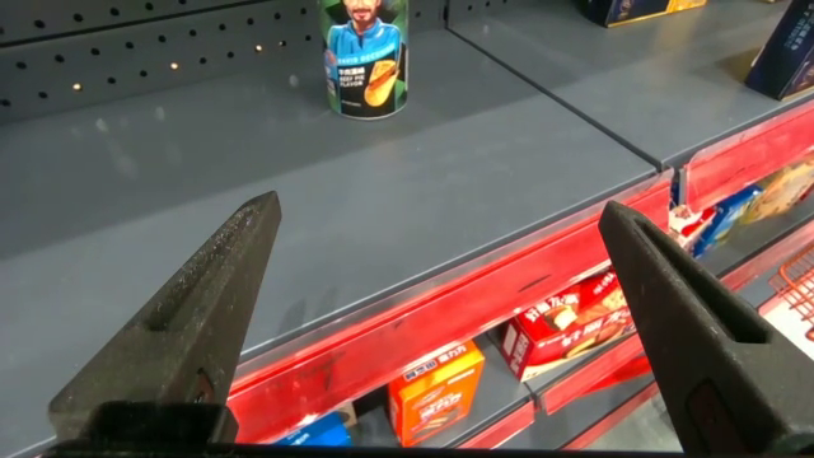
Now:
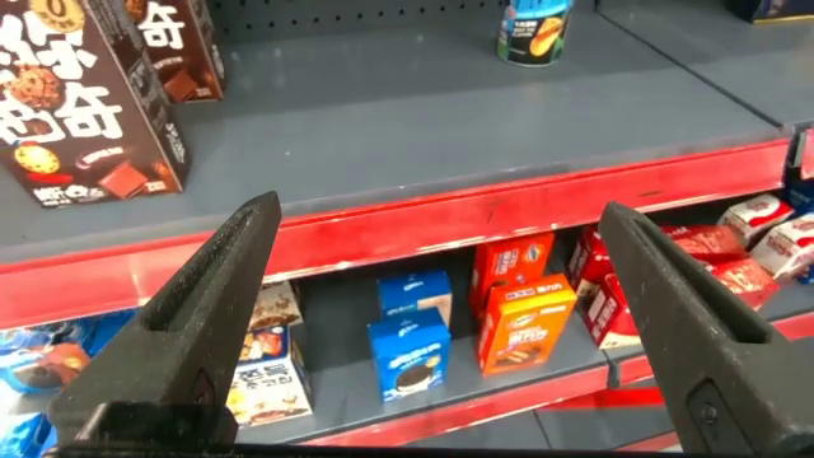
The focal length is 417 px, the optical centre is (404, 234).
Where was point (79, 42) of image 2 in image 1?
out of view
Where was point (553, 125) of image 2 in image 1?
[406, 208]
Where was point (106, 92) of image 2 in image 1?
out of view
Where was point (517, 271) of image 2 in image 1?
hidden
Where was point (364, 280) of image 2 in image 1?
hidden
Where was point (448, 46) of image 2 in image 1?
[274, 102]
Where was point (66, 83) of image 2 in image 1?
out of view
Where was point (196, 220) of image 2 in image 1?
out of view
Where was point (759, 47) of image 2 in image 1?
[618, 57]
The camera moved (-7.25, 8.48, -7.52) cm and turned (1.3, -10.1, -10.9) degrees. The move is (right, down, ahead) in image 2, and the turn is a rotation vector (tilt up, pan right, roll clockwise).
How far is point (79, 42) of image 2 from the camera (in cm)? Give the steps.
Same point in image 1: out of view, so can't triangulate
Estimated depth ≈ 20.2 cm
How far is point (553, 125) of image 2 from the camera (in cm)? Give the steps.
Same point in image 1: (406, 208)
Lens distortion: small
Without the rotation = (406, 208) rotated by (-1.3, 10.1, 10.9) degrees = (484, 225)
Parallax in y = 225 - 125 = 100 px
Pixels from centre = 225 - 234 = -9 px
Depth = (focal length · move down - pixels from centre · move ahead) / parallax = (417 · 8.48 - (-9) · (-7.52)) / 100 = (3536.16 - 67.68) / 100 = 3468.48 / 100 = 34.7 cm
